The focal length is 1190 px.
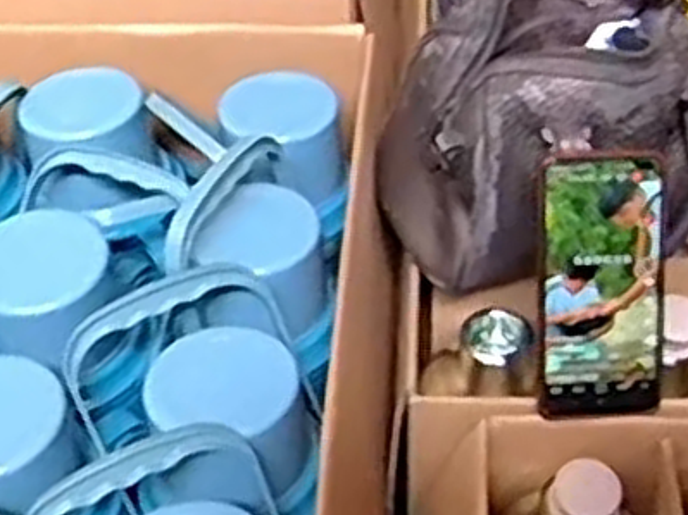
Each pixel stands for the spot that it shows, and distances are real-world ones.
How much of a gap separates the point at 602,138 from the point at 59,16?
47.6 centimetres

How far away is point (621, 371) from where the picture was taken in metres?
0.72

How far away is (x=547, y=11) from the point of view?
87.5cm

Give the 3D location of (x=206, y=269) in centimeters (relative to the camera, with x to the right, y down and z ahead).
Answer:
(-8.6, 0.7, 76.1)

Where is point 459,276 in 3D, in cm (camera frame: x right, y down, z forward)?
(7.7, 1.3, 78.7)

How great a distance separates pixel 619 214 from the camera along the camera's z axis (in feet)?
2.30

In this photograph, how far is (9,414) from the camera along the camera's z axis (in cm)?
71.2

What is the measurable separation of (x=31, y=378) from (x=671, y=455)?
389 millimetres

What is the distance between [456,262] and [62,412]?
0.26m

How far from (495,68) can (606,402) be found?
0.718 ft

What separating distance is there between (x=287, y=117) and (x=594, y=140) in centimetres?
26.1

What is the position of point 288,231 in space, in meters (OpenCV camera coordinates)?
(-0.036, -0.017, 0.795)

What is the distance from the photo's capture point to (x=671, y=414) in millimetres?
726

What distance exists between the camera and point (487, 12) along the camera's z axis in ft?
2.55

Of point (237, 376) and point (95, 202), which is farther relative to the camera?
point (95, 202)

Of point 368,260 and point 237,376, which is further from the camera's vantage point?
point 368,260

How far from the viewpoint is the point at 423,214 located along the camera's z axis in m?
0.81

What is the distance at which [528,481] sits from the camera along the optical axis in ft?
2.42

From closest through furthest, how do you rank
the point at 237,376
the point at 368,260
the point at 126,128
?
the point at 237,376
the point at 368,260
the point at 126,128

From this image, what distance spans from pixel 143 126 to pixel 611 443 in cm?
41.3

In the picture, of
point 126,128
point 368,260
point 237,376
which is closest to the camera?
point 237,376

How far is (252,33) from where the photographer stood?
0.93m
